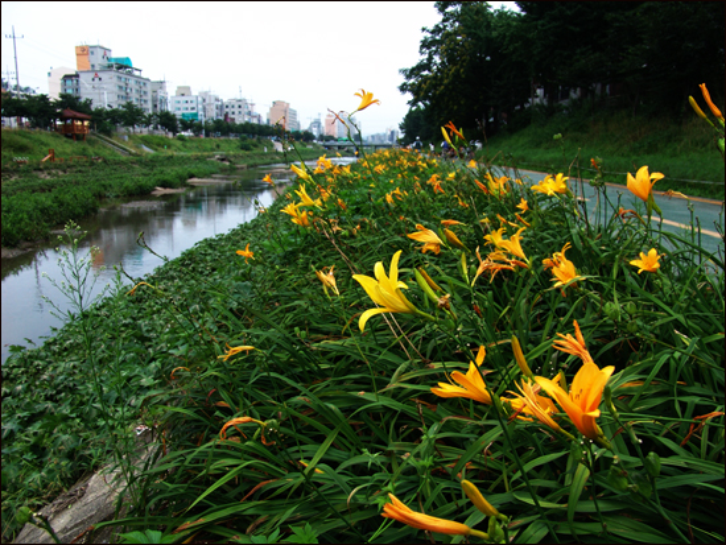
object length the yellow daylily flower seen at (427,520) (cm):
10.7
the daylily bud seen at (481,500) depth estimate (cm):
53.0
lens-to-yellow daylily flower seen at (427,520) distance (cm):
52.3
